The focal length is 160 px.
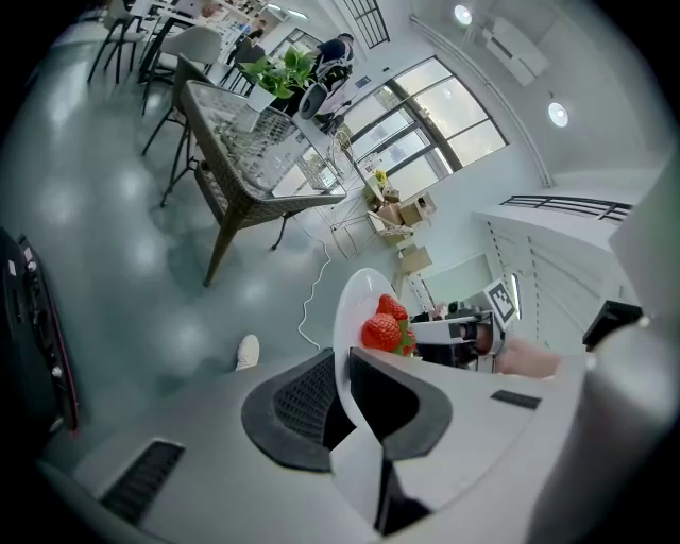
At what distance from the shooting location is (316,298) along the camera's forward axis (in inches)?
48.34

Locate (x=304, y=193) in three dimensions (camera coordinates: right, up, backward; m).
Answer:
(-0.119, 0.248, -0.476)

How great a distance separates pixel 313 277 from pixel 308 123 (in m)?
4.07

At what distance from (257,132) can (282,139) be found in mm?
139

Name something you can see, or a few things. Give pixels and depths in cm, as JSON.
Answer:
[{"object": "strawberries", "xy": [384, 327], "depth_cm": 12.4}]

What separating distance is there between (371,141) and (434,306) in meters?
5.40

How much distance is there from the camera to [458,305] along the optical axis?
0.24 metres

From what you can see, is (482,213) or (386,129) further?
(386,129)

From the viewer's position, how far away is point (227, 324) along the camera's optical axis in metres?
0.67

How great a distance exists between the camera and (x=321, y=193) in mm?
573

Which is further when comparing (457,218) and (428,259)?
(428,259)

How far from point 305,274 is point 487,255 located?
16.449 feet

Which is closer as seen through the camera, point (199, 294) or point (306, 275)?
point (199, 294)

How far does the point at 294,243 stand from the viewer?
129.4 cm

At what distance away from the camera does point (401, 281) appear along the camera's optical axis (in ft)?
12.24

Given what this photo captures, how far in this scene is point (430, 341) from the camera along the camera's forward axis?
0.18 metres

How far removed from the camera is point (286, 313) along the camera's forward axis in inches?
37.98

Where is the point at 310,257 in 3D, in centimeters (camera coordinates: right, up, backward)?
(-27.1, 11.9, -137.9)
